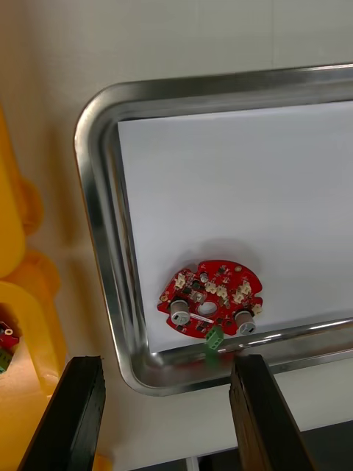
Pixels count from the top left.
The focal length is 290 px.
<question>Is the circuit board at (229, 290) too wide to fit in a gripper that opens to 21 centimeters?</question>
<answer>nope</answer>
<question>To land on the metal tray at (97, 146), should the circuit board at (229, 290) move up or down on screen?</question>
<answer>up</answer>
<question>Please say which way the metal tray at (97, 146) must be moved horizontally for it to be centred in this photo.</question>
<answer>right</answer>
<question>is the metal tray at (97, 146) left or right of the circuit board at (229, 290) in this picture?</question>
<answer>left</answer>
